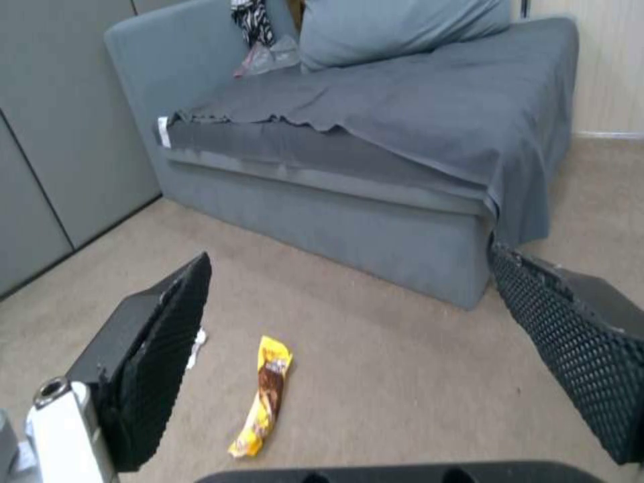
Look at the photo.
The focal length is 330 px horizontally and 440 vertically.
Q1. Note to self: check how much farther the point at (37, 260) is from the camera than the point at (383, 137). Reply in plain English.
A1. It's 24.0 inches deeper.

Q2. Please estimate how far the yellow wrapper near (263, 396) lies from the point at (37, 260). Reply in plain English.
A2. roughly 46.4 inches

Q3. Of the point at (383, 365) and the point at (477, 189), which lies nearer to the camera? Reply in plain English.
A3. The nearer one is the point at (477, 189).

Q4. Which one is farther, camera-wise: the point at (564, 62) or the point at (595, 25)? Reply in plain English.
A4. The point at (595, 25) is further away.

